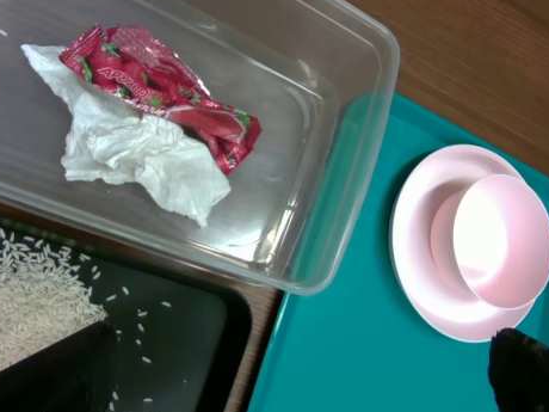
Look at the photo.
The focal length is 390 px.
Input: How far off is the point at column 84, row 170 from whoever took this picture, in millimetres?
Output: 264 mm
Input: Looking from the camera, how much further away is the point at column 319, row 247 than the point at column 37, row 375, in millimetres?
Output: 189 mm
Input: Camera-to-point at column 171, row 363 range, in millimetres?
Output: 290 mm
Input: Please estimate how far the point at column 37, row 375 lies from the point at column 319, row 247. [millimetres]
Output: 202 mm
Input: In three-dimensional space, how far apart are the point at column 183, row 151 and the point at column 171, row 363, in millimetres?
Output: 156 mm
